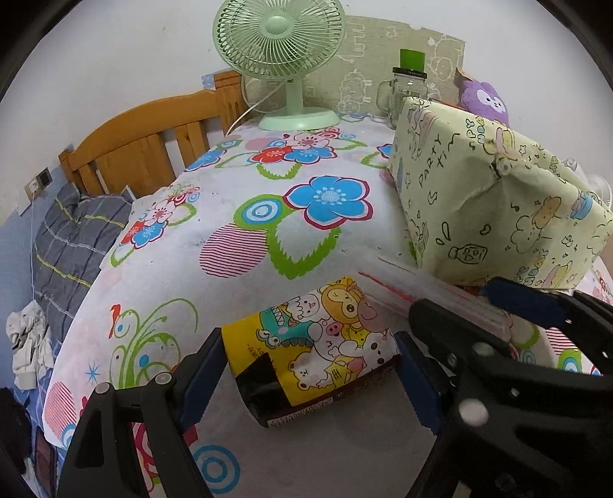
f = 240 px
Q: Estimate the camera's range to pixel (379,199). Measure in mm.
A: 217
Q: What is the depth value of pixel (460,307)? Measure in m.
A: 0.099
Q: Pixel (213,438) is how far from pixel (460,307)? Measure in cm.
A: 14.0
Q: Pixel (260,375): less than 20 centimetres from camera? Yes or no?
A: yes
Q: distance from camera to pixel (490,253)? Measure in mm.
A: 104
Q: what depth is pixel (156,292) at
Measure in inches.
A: 5.9
